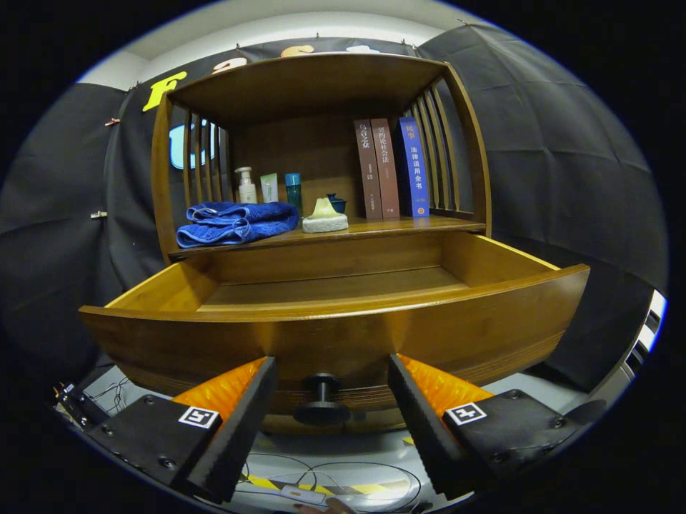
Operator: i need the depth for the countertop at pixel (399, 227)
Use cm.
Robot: ~34.9 cm.
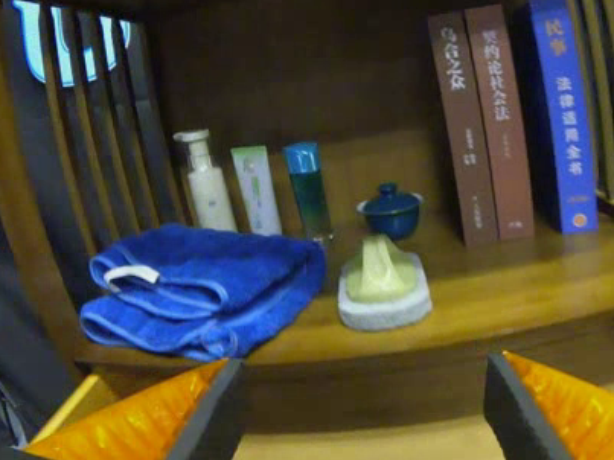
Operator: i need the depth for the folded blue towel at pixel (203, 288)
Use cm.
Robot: ~39.3 cm.
